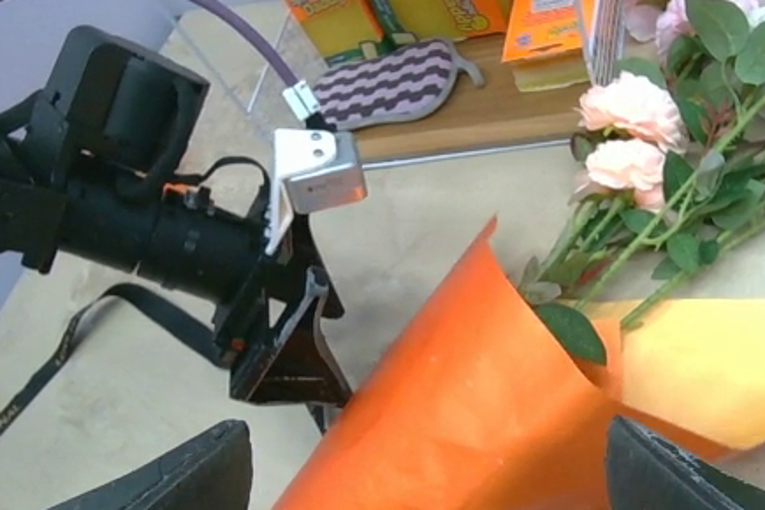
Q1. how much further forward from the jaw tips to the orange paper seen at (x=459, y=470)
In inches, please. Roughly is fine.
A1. The approach depth from the fingertips to the orange paper seen at (x=459, y=470) is about 3in.

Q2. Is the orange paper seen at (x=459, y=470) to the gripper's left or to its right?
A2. Horizontally, the orange paper seen at (x=459, y=470) is offset from the gripper to the right.

